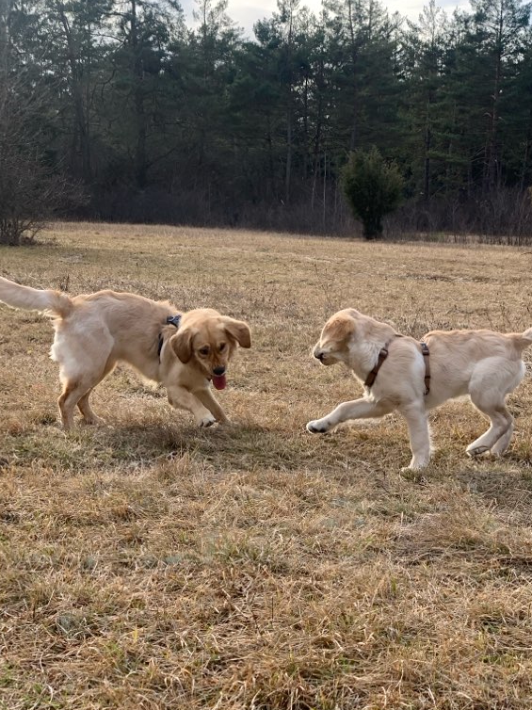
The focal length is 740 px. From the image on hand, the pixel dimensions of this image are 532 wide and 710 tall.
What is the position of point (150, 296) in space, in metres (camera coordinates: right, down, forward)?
(-1.68, -0.85, 10.90)

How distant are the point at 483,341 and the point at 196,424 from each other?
1.89 m

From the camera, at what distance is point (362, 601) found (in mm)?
2518

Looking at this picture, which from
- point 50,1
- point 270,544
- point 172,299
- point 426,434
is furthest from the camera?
point 50,1

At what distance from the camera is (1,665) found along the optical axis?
7.21 ft

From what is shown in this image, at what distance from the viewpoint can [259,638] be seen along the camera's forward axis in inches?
90.6

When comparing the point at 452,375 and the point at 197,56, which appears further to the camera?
the point at 197,56

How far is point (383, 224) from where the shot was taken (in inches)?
1142

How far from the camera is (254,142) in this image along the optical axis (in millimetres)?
45526

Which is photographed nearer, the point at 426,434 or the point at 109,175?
the point at 426,434

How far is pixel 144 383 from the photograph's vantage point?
20.3 feet

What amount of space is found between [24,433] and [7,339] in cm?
329

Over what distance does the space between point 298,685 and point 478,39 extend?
42.5m

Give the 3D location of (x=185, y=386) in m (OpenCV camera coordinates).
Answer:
(-0.53, 0.21, 4.84)

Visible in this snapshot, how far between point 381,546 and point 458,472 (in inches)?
48.7

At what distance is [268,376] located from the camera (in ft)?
21.1

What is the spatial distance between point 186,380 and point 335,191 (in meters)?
38.3

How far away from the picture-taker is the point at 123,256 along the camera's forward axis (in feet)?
56.0

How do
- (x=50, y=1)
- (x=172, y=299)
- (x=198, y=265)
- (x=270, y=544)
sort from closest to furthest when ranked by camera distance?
1. (x=270, y=544)
2. (x=172, y=299)
3. (x=198, y=265)
4. (x=50, y=1)

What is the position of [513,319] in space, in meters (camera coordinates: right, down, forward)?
(3.17, -0.45, 9.37)

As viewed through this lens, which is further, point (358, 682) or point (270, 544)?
point (270, 544)

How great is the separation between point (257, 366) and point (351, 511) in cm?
343

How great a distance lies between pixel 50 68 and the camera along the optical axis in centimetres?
4196
